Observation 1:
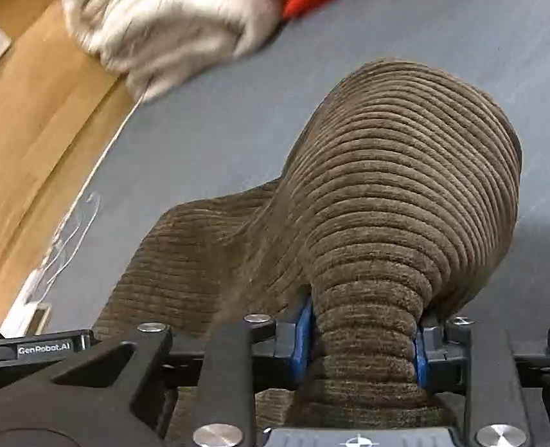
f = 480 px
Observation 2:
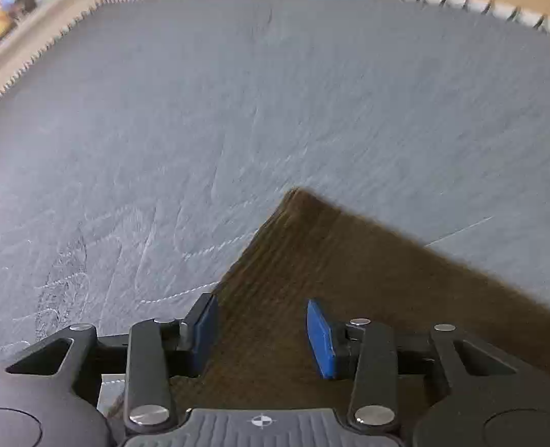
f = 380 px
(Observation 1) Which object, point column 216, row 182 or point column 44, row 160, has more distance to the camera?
point column 44, row 160
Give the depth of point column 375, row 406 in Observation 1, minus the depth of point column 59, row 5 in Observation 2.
-98.4 centimeters
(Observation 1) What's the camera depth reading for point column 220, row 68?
~110.8 centimeters
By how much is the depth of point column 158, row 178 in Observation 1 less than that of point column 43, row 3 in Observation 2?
14.6 centimeters
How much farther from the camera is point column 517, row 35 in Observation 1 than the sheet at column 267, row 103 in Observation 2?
7.6 centimeters
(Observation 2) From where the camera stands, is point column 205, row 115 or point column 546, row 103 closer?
point column 546, row 103
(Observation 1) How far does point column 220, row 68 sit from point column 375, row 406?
~109.9 centimeters
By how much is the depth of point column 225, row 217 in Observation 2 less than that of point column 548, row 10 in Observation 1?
12.9 centimeters
